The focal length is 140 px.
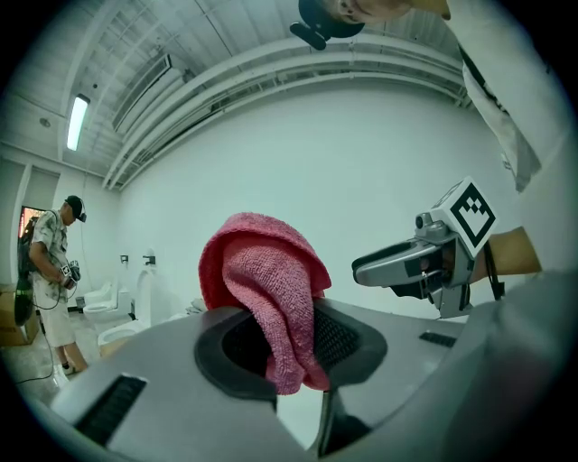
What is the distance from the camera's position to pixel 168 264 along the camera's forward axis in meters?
1.125

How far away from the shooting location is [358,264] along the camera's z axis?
0.638 feet

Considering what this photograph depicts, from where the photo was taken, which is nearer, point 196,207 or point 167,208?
point 196,207

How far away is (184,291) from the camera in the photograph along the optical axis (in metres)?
1.035

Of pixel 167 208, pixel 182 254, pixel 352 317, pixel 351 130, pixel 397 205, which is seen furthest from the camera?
pixel 167 208

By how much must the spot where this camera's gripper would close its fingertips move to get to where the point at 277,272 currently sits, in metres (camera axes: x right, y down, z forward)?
(-0.014, -0.029, -0.032)

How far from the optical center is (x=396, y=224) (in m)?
0.715

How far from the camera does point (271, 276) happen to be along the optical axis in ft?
0.250

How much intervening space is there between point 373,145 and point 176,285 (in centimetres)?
209.8

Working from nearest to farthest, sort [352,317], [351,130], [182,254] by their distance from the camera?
[352,317] < [351,130] < [182,254]

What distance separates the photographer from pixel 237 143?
1078 mm

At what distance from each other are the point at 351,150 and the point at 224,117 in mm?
1412

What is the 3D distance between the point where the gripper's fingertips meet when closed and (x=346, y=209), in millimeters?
796

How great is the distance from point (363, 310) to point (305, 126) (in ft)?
4.113

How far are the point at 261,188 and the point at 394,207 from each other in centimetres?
90.6

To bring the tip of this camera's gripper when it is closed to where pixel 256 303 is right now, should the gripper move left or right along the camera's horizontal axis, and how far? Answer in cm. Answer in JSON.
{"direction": "left", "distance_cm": 2.7}

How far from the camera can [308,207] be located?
86.0cm

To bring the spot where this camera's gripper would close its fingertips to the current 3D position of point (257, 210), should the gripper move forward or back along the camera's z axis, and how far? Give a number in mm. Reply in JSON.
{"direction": "forward", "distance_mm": 832}

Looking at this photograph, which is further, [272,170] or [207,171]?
[207,171]

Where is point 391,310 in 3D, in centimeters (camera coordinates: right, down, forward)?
(63.8, 50.0, 65.7)

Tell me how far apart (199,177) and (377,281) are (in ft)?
4.972

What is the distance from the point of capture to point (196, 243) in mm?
1050

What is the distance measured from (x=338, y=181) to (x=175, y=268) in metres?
1.613

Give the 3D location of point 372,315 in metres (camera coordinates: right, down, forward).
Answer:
(0.049, 0.050, 0.066)

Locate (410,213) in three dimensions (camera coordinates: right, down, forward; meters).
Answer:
(0.771, -0.110, 0.695)

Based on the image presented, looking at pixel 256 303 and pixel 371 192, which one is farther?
pixel 371 192

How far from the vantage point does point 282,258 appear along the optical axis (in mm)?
83
